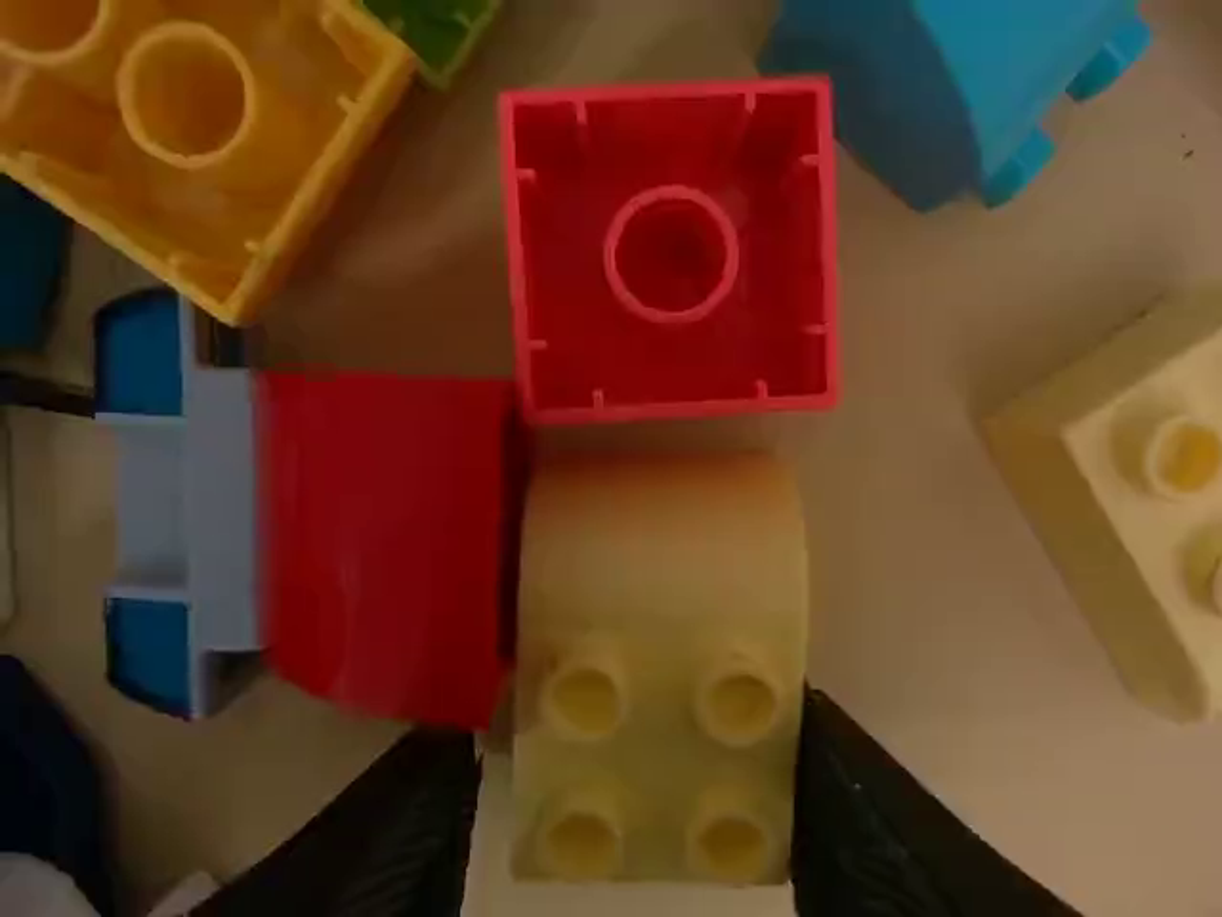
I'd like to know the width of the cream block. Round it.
About 3 cm

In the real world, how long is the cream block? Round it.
About 5 cm

